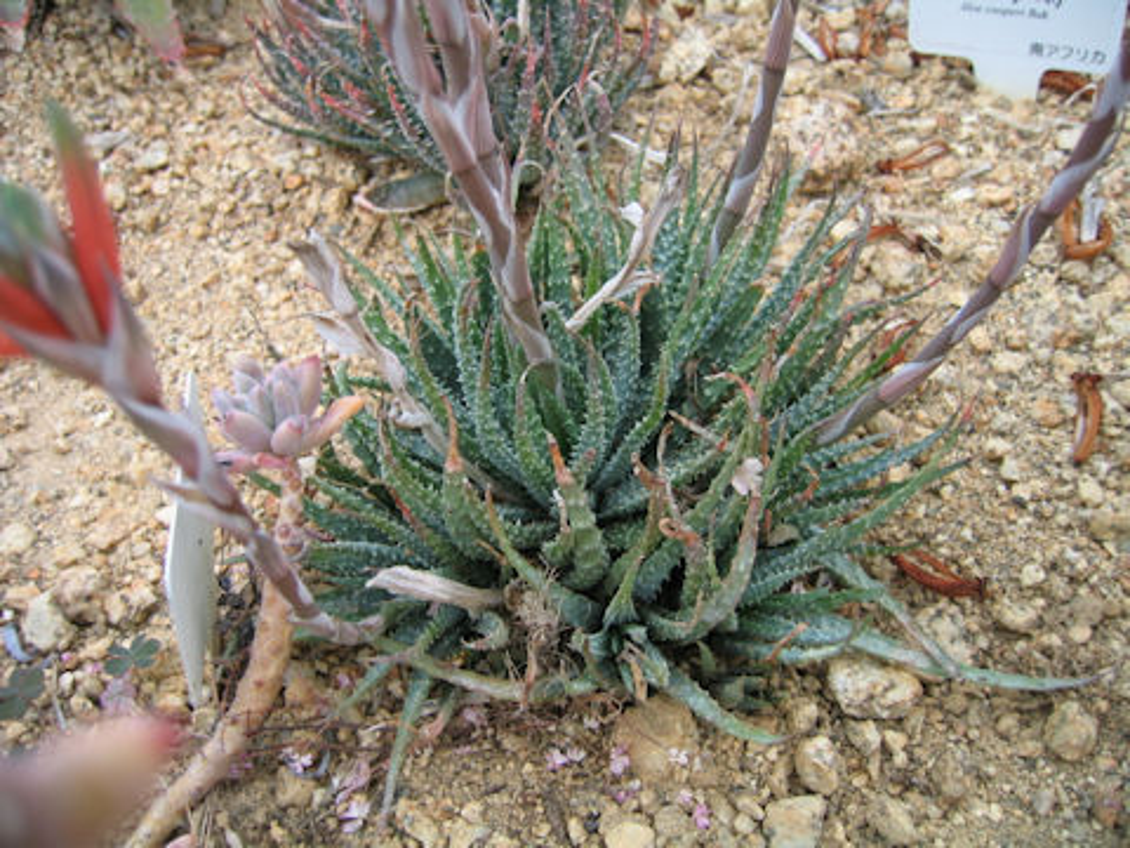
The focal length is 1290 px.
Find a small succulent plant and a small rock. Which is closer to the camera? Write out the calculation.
Small succulent plant: at (276, 413), depth ≈ 32.4 cm
Small rock: at (872, 689), depth ≈ 38.4 cm
Comparison: 32.4 < 38.4
Answer: small succulent plant
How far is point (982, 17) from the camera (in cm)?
52.5
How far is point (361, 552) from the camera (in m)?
0.384
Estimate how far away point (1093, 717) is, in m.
0.382
